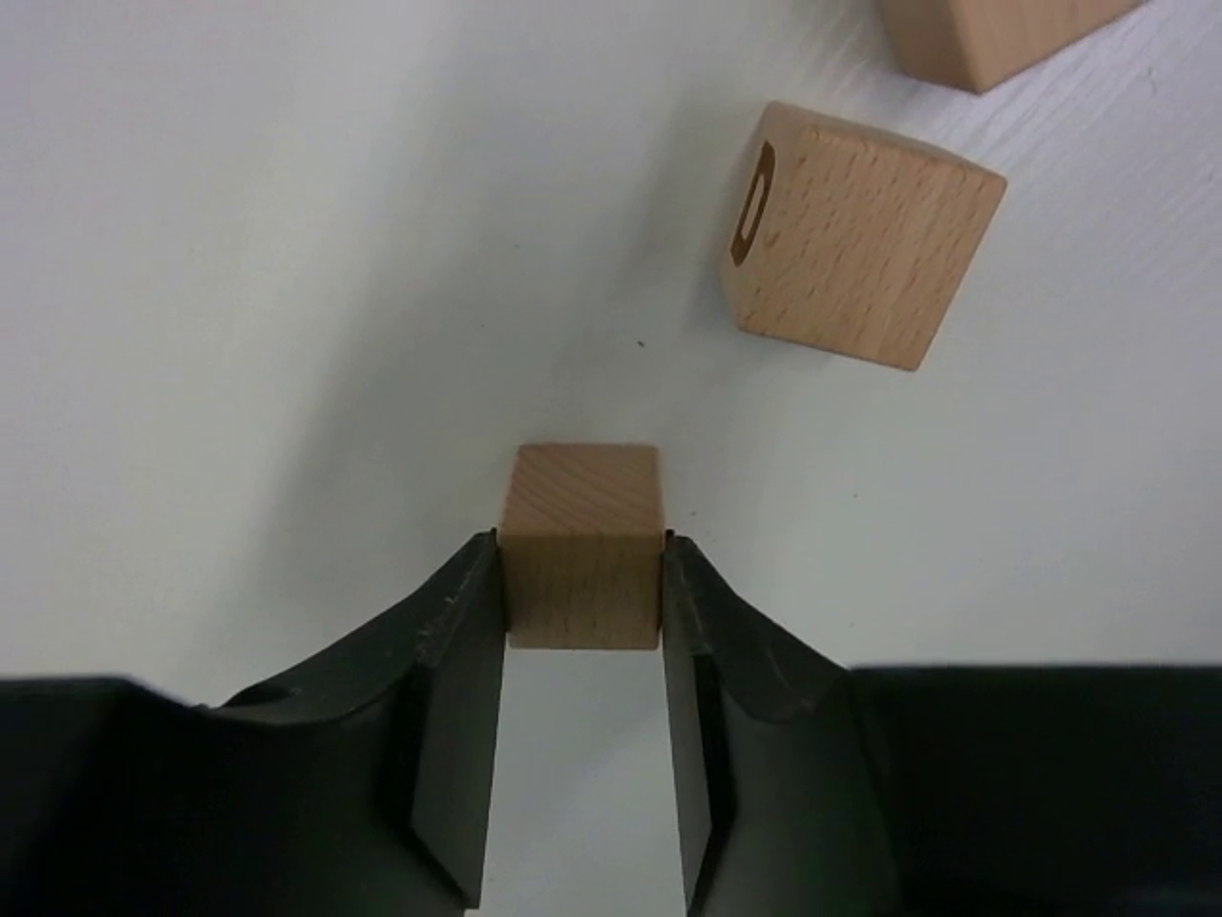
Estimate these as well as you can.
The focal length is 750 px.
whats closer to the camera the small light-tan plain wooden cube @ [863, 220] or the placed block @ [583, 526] Closer: the small light-tan plain wooden cube
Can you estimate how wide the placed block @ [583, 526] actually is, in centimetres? Looks like 2.9 cm.
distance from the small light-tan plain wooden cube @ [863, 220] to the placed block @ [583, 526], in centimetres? They're about 6.7 cm apart.
